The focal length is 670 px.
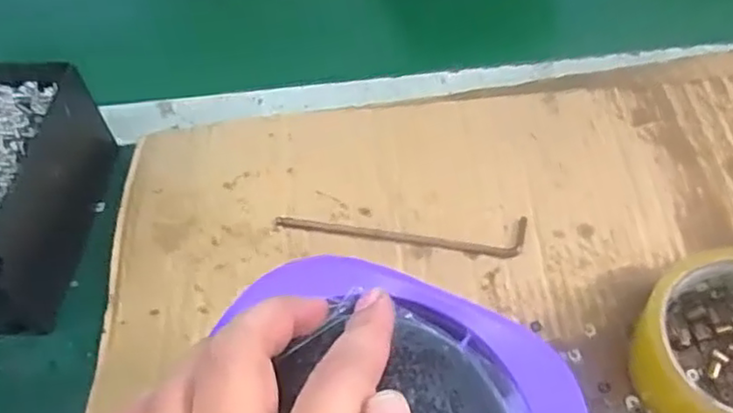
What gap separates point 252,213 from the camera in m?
0.395

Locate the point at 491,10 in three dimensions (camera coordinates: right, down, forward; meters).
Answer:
(0.118, -0.183, 0.632)

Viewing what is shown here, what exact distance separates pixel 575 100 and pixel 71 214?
314 millimetres

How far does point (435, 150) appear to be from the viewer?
0.410m

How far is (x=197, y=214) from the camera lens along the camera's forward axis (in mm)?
395

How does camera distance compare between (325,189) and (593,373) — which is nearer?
(593,373)

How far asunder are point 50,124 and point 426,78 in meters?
0.235

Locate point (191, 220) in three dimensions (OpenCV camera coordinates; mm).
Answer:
(-100, 9, 393)

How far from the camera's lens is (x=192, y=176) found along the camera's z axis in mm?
412

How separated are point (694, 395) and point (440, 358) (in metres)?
0.126

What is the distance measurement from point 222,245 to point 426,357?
0.184 metres

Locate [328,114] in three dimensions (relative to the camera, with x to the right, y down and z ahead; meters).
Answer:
(-0.024, -0.060, 0.441)

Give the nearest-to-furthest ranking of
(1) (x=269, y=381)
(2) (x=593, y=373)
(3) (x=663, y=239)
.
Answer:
(1) (x=269, y=381)
(2) (x=593, y=373)
(3) (x=663, y=239)

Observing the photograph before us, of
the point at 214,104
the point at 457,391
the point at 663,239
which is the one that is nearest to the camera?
the point at 457,391

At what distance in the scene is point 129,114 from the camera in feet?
1.522

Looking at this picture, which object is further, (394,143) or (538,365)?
(394,143)

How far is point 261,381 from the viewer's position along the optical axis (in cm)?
20.0

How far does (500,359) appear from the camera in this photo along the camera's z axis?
237 millimetres

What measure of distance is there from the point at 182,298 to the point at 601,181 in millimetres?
246

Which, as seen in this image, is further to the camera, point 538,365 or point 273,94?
point 273,94

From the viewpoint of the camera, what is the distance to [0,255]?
338 millimetres

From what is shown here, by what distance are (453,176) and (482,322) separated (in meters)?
0.165

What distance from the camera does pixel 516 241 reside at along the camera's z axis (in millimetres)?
370
